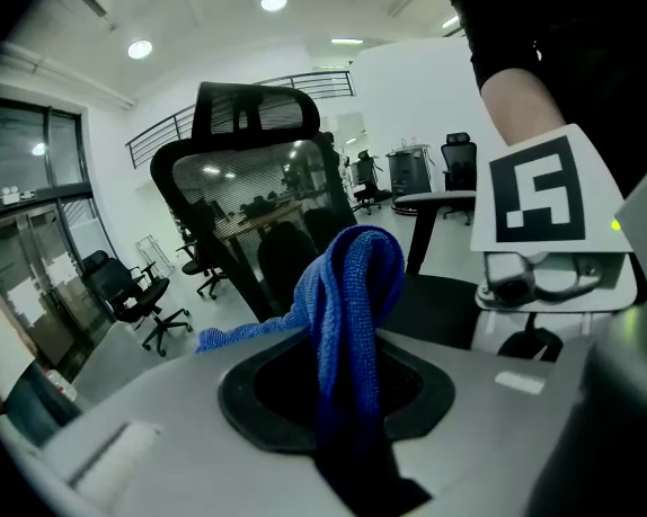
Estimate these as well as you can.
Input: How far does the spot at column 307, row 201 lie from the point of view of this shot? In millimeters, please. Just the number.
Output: 443
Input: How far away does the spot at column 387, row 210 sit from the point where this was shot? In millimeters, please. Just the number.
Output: 2935
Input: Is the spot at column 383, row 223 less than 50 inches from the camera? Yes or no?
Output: No
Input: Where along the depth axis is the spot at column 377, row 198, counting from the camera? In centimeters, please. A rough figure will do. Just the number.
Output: 345
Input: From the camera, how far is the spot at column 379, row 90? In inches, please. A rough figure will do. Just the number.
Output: 93
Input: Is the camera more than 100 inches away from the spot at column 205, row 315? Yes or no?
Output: No
